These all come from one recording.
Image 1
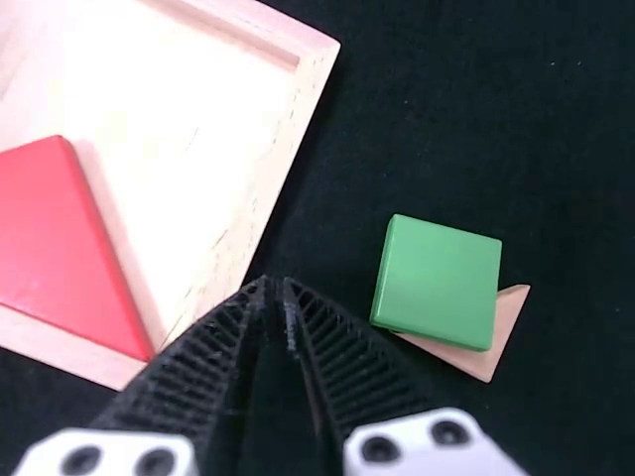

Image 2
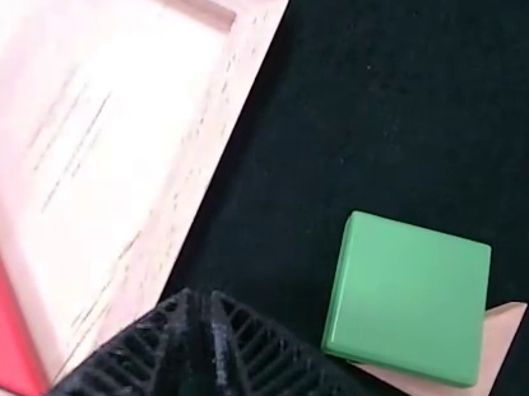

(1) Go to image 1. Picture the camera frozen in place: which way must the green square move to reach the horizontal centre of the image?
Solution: Left
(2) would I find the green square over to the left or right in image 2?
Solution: Right
